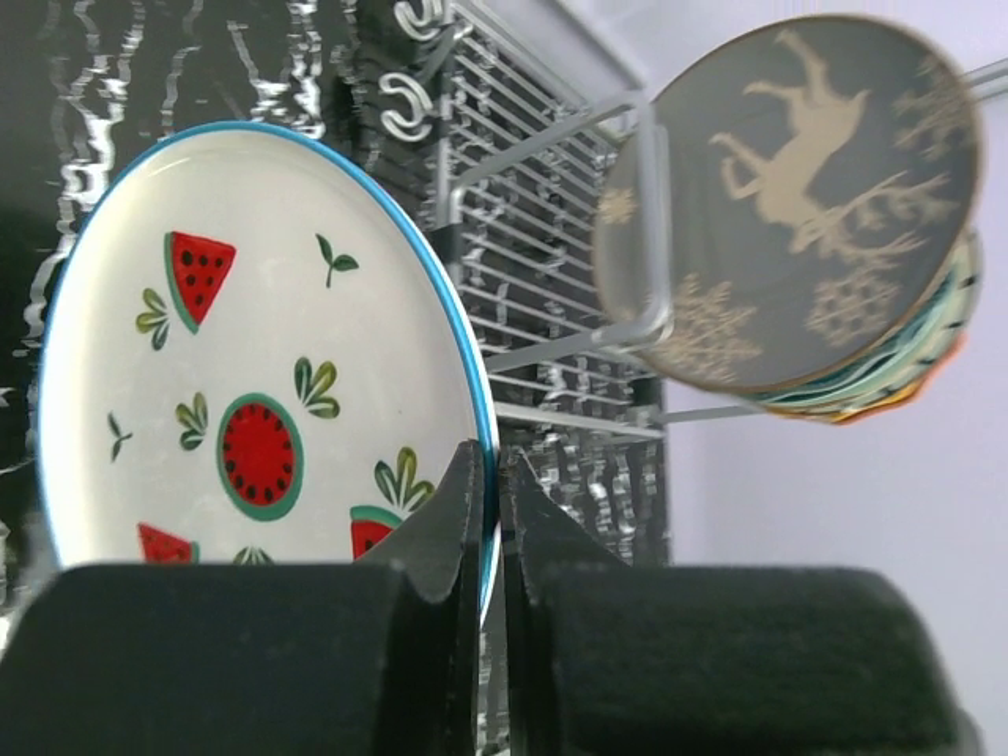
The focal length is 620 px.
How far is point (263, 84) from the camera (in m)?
0.439
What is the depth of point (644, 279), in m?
0.384
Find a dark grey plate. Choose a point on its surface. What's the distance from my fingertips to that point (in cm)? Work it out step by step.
Where the fingertips would meet: pixel (498, 463), depth: about 14.9 cm
Dark grey plate: pixel (824, 133), depth: about 33.1 cm
Forward = object depth - fingertip depth = 33.1 - 14.9 = 18.2 cm
Right of the fingertips: about 17.5 cm
Down from the fingertips: about -15.6 cm
Straight-line distance = sqrt(forward^2 + right^2 + down^2) = sqrt(18.2^2 + 17.5^2 + (-15.6)^2) = 29.7 cm
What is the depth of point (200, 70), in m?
0.403
